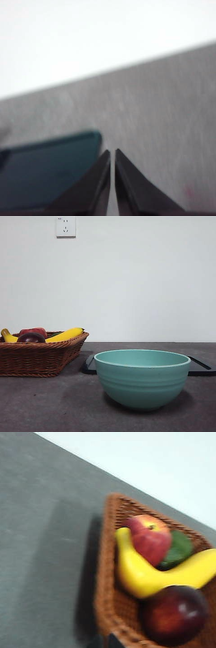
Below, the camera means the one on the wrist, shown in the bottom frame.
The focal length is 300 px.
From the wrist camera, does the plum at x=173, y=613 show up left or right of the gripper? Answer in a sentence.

The plum at x=173, y=613 lies to the gripper's right.

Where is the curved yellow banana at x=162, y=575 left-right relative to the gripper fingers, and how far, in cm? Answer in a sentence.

For the fingers to line up with the curved yellow banana at x=162, y=575, the hand should shift 6.6 cm right.

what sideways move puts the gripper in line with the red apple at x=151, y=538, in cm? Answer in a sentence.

The left-right offset of the red apple at x=151, y=538 with respect to the end effector is 5.4 cm right.

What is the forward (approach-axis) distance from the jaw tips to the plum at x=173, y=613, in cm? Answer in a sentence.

Depth-wise, along the approach, the plum at x=173, y=613 lies in front of the fingers by 16.0 cm.

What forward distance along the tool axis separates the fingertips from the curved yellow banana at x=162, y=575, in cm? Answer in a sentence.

For the fingertips to be even with the curved yellow banana at x=162, y=575, the arm must advance 22.0 cm.

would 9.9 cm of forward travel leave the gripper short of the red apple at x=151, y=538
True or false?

True.

